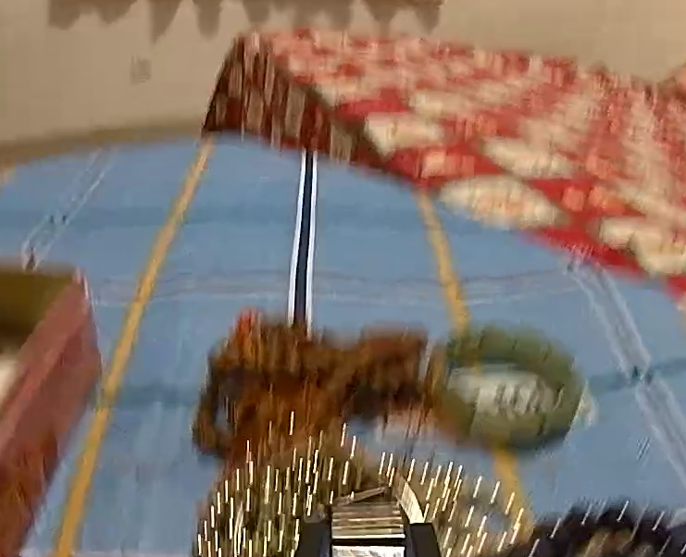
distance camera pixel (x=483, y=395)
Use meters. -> 0.235
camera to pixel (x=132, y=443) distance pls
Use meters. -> 0.197
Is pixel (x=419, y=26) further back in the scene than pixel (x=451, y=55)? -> yes
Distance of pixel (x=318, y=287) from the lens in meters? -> 0.289
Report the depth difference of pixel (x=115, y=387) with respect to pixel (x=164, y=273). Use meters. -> -0.071
